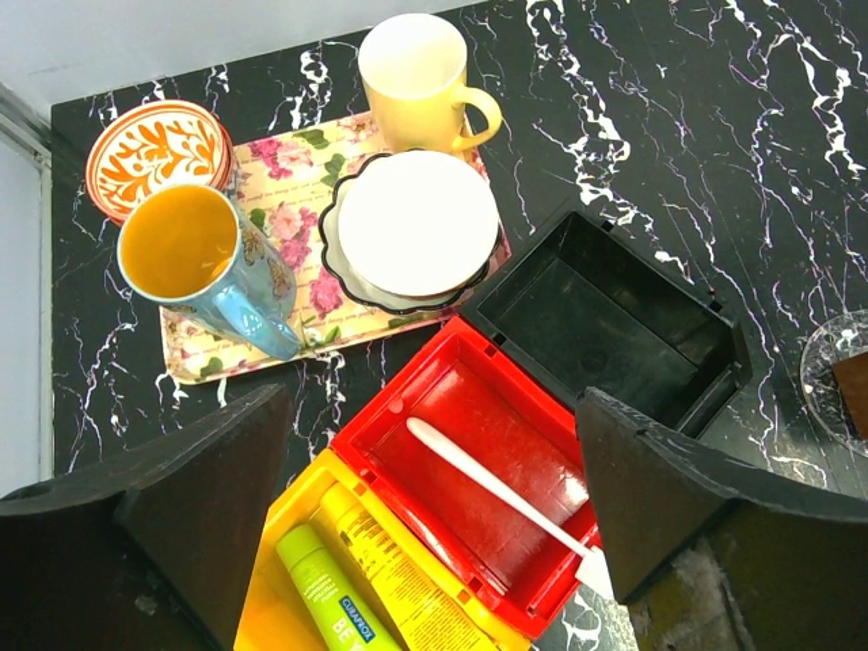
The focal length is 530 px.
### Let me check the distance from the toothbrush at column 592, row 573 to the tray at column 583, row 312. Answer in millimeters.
195

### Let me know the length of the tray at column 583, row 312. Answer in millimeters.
178

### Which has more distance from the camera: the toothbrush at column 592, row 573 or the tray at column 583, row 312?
tray

